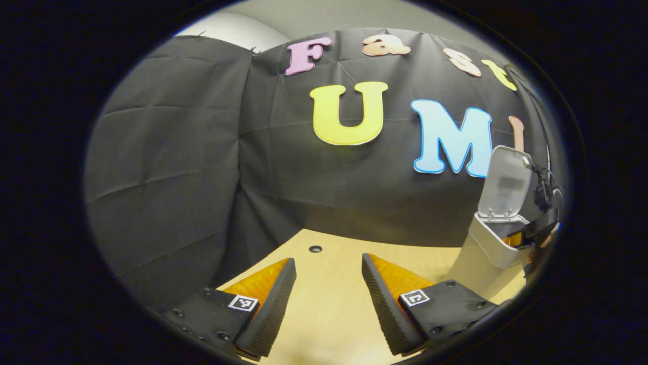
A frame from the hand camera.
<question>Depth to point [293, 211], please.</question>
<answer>79.0 cm.</answer>
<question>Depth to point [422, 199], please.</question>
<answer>53.9 cm.</answer>
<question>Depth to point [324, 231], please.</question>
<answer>76.0 cm.</answer>
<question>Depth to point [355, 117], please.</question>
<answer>60.4 cm.</answer>
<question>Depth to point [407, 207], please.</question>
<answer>57.3 cm.</answer>
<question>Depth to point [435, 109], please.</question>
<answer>44.3 cm.</answer>
